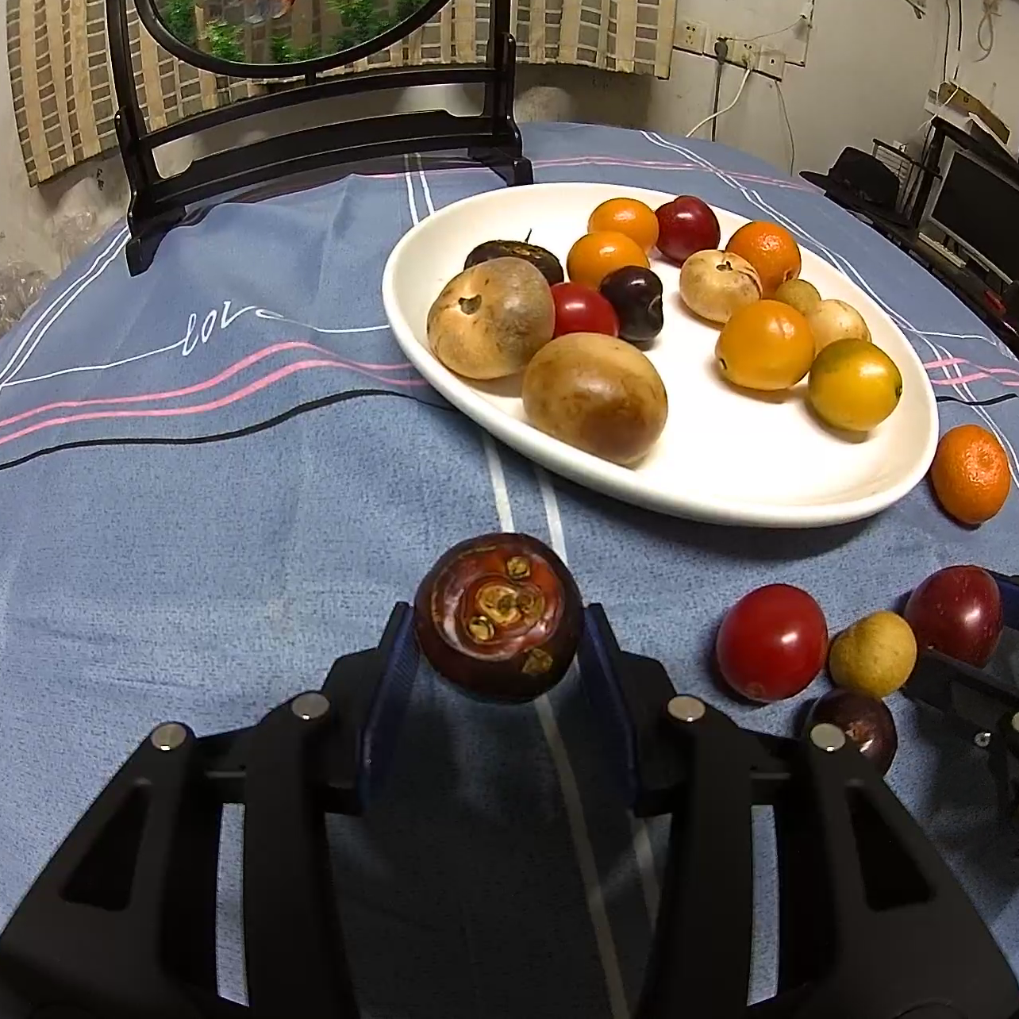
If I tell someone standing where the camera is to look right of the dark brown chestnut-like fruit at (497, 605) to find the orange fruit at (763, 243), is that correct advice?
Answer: Yes.
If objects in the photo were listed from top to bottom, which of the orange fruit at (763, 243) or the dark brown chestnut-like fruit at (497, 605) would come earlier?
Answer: The orange fruit.
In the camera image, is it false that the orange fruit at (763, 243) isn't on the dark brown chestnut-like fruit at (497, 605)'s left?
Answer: No.
